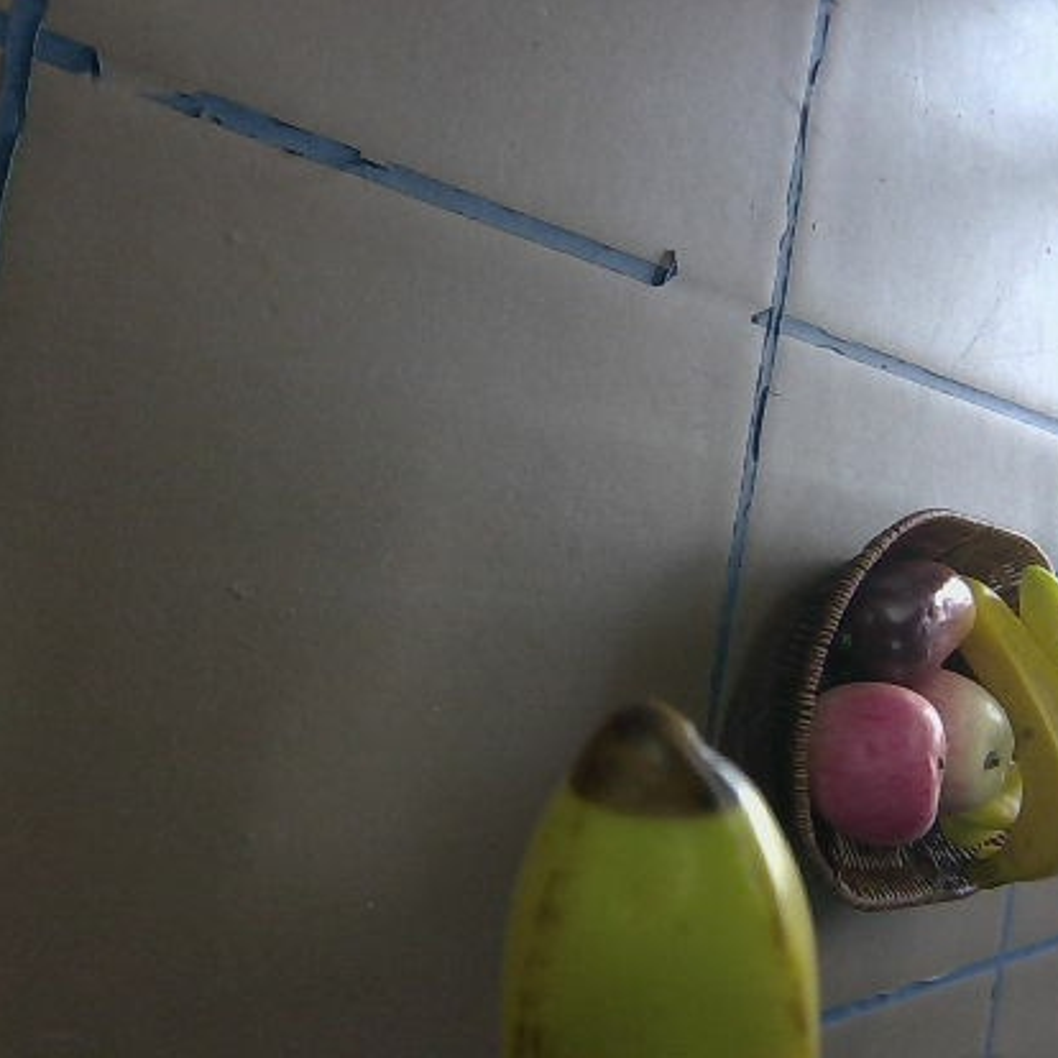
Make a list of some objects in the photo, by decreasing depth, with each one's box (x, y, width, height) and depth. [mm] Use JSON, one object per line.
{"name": "red apple", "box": [915, 670, 100, 145], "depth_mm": 656}
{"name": "brown wicker basket", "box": [726, 509, 324, 401], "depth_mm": 643}
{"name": "red apple", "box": [836, 557, 140, 128], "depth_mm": 628}
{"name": "red apple", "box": [810, 682, 136, 164], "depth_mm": 595}

